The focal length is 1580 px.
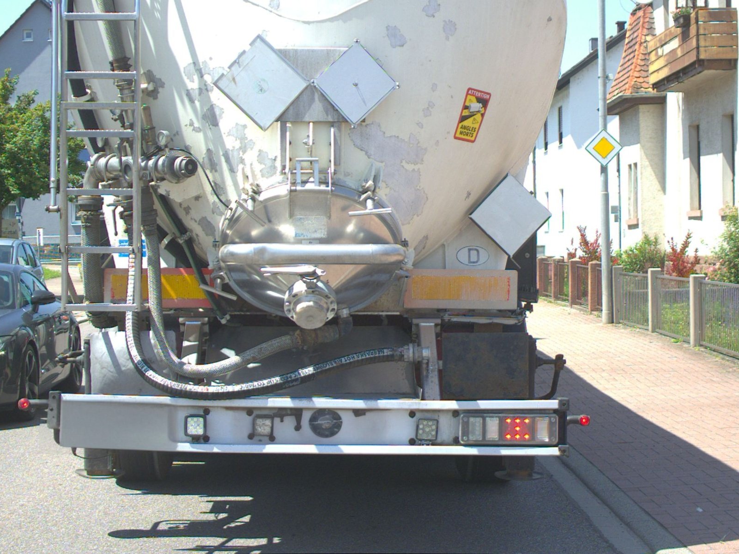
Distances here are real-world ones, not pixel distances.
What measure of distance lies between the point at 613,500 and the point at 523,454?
7.94ft

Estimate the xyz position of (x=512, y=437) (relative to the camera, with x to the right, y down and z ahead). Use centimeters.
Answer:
(63, 70, 698)

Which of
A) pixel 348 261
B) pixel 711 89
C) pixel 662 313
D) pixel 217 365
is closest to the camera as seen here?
pixel 348 261

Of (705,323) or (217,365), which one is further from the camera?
(705,323)

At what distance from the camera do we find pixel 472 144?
23.9 feet

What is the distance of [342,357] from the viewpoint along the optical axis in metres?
7.67

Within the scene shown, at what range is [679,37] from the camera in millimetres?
30741

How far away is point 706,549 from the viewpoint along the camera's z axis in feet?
25.5

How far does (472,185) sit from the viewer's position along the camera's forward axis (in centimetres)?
742

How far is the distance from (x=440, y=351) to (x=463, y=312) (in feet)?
0.78

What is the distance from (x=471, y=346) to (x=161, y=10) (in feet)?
6.78

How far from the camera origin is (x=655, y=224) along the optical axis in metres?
34.7

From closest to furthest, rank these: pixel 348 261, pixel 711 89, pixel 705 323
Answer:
pixel 348 261, pixel 705 323, pixel 711 89

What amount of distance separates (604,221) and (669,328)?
93.2ft

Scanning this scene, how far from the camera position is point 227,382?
23.6 ft

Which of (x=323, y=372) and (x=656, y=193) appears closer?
(x=323, y=372)

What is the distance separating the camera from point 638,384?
15.6 m

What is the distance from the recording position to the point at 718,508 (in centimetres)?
883

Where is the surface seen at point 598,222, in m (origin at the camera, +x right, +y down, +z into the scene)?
(7.14, -1.70, 49.37)

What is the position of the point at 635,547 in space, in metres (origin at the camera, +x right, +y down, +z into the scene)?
(1.34, 1.35, 7.96)

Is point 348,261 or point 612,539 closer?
point 348,261

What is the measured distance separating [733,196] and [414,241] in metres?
23.3

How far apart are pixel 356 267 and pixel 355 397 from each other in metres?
0.92
